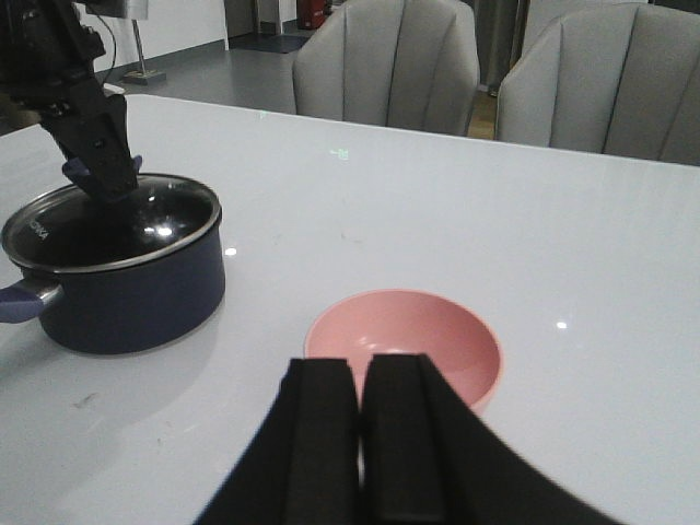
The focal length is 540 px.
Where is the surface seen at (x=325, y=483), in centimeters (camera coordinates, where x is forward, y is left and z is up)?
(7.4, 0.3, -3.2)

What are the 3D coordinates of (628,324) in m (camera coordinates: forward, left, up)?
(0.478, -0.248, -0.066)

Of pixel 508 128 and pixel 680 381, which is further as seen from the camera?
pixel 508 128

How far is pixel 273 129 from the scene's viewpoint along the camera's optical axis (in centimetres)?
93.4

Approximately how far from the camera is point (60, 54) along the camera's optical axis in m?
0.344

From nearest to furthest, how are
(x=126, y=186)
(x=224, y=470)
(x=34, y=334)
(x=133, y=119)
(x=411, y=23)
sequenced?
(x=224, y=470) < (x=126, y=186) < (x=34, y=334) < (x=133, y=119) < (x=411, y=23)

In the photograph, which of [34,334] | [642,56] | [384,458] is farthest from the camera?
[642,56]

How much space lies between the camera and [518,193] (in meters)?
0.712

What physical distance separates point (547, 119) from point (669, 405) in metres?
0.920

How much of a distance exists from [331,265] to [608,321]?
264 mm

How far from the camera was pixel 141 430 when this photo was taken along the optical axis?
0.377m

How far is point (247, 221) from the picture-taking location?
64.1 centimetres

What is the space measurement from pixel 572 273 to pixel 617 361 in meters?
0.127

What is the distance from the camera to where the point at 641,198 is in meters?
0.696

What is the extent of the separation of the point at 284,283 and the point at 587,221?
1.219ft

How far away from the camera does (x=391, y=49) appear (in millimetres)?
1369

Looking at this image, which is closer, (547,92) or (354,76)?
(547,92)

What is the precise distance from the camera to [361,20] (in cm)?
135.8

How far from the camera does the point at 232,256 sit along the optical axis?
571 mm

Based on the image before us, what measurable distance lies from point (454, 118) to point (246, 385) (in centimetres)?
98.7

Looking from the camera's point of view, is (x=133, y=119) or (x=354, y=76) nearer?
(x=133, y=119)

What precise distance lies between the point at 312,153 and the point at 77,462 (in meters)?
0.575

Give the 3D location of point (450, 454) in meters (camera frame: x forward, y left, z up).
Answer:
(0.077, -0.015, -0.029)
